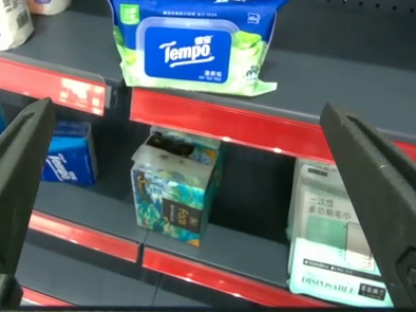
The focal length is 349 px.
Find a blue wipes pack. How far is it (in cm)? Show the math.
Location: (190, 43)
Edge pixels: (115, 39), (266, 46)
Apparent size = √((266 - 115)² + (46 - 39)²) = 151 px
Real size ≈ 17.2 cm
Depth = focal length · real size / apparent size = 349 · 17.2 / 151 = 39.8 cm
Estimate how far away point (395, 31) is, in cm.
51.7
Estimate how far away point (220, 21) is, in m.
0.369
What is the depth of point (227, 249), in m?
0.687
